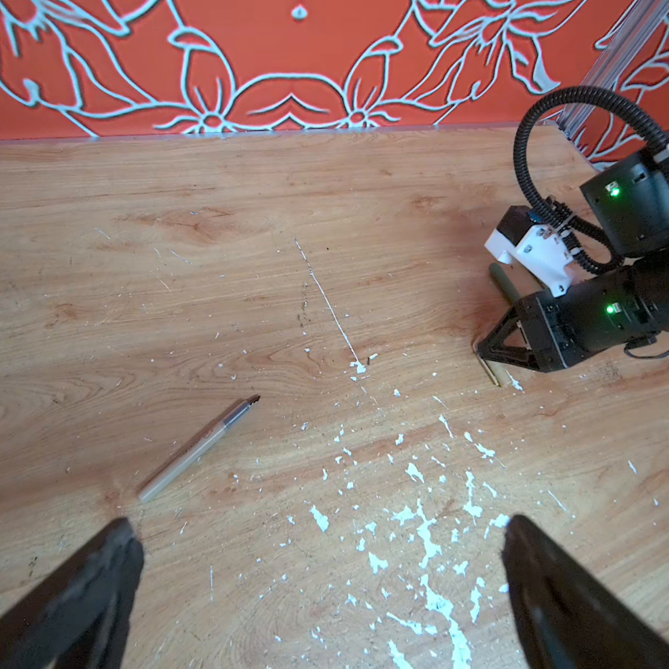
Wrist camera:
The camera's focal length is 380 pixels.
Prompt: How far do I need to slide sideways to line up with the tan pen @ (224, 423)?
Response: Left by 7.9 cm.

Prompt: How far must you still advance to be level with the tan pen @ (224, 423)?
Response: About 19.6 cm.

